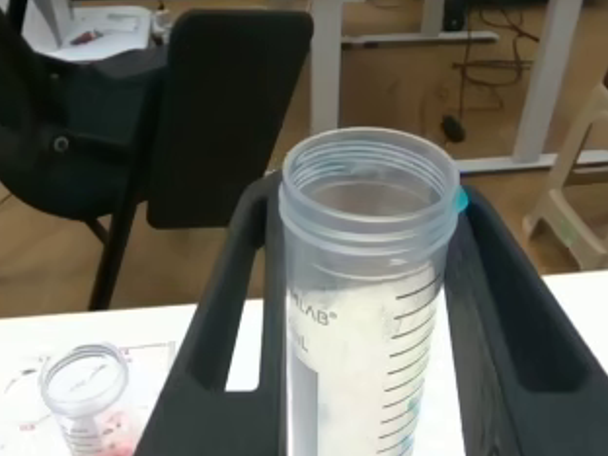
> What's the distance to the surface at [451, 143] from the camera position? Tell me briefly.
About 1.95 m.
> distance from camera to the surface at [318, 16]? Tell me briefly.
1.47 m from the camera.
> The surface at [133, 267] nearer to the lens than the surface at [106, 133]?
No.
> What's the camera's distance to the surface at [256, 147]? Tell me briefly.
About 0.97 m.
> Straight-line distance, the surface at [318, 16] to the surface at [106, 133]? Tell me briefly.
Looks like 0.71 m.
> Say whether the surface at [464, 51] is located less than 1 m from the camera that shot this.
No.
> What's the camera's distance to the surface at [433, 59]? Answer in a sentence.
I'd estimate 2.43 m.
